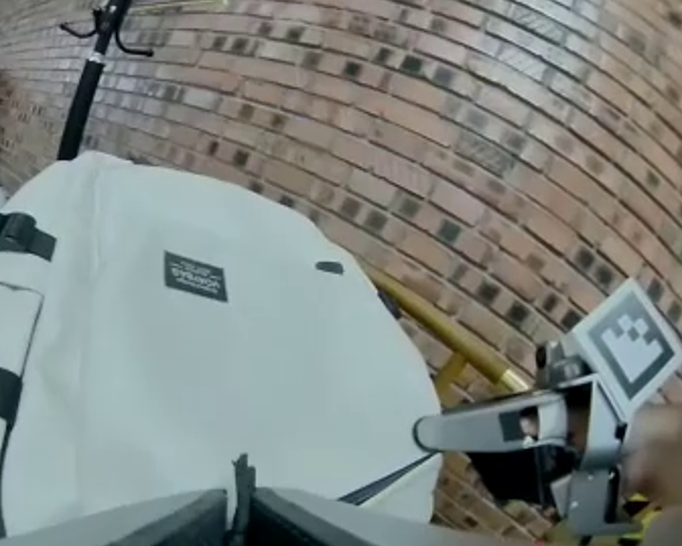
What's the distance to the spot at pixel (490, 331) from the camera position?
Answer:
The spot at pixel (490, 331) sits about 0.686 m away.
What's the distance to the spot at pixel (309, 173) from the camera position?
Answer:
The spot at pixel (309, 173) sits about 0.760 m away.
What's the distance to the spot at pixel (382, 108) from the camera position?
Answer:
The spot at pixel (382, 108) sits about 0.713 m away.
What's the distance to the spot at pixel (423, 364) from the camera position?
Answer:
The spot at pixel (423, 364) sits about 0.277 m away.
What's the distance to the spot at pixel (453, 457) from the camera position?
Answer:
The spot at pixel (453, 457) sits about 0.707 m away.
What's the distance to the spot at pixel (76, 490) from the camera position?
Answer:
The spot at pixel (76, 490) sits about 0.070 m away.
